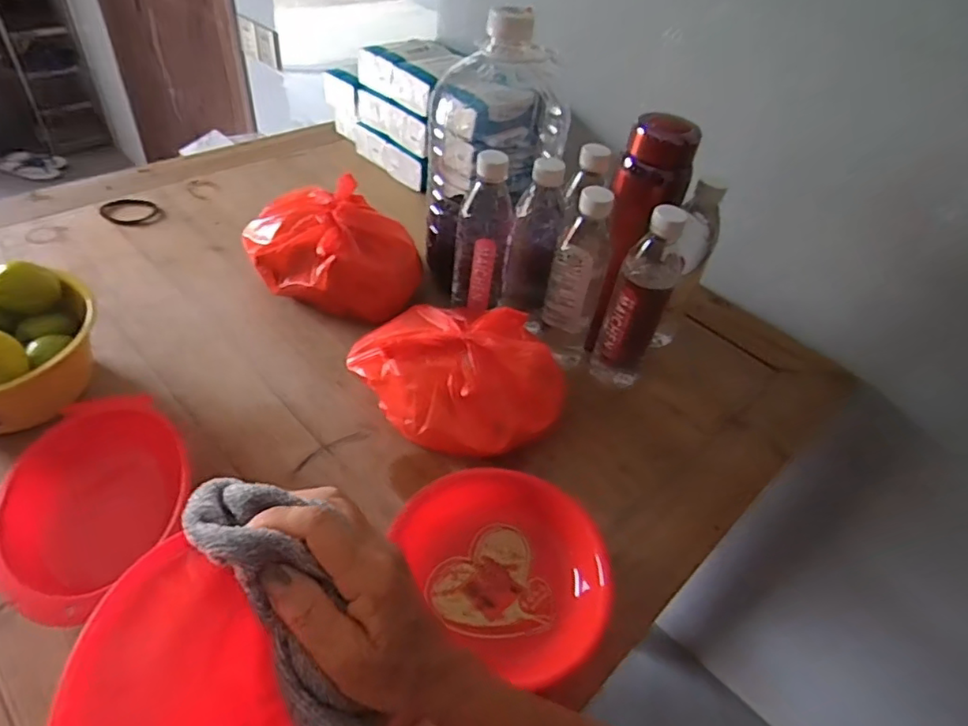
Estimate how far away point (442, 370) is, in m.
0.590
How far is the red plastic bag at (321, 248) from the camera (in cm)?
74.2
